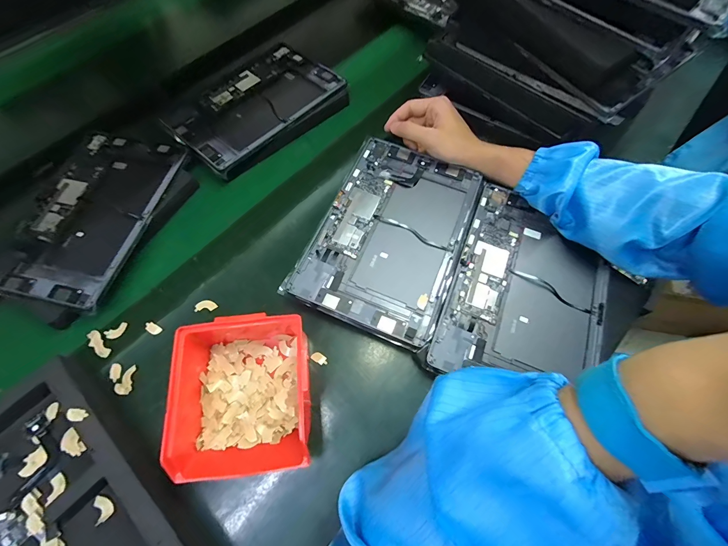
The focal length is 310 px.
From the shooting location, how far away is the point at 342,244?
385 millimetres

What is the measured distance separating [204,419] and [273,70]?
53.2 cm

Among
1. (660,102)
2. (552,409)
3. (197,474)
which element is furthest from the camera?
(660,102)

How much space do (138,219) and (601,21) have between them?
0.570 m

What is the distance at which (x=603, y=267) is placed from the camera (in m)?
0.373

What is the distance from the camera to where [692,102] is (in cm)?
46.1

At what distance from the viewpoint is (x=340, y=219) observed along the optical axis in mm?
400

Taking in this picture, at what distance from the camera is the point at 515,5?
0.342 metres

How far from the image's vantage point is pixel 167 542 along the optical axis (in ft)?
0.852

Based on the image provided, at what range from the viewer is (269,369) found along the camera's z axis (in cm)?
34.5

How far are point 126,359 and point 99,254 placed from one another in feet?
0.462

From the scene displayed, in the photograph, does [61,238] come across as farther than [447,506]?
Yes

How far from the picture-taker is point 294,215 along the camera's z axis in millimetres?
427

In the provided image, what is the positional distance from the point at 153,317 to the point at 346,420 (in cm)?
25.3

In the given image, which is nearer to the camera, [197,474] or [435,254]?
[197,474]

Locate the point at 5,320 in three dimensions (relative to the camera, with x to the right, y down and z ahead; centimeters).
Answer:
(-51.8, 6.9, 45.4)

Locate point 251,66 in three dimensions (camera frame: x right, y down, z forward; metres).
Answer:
(-0.190, -0.348, 0.531)

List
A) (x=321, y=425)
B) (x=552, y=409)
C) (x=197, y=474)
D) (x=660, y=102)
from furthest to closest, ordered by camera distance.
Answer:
(x=660, y=102)
(x=321, y=425)
(x=197, y=474)
(x=552, y=409)

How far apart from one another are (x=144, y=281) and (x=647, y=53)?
2.021 feet

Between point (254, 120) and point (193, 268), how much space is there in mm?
253

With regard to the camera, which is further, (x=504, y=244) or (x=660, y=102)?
(x=660, y=102)

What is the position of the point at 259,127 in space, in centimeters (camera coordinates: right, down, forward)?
(-16.0, -22.1, 47.9)

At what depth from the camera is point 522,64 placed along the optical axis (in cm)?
40.4
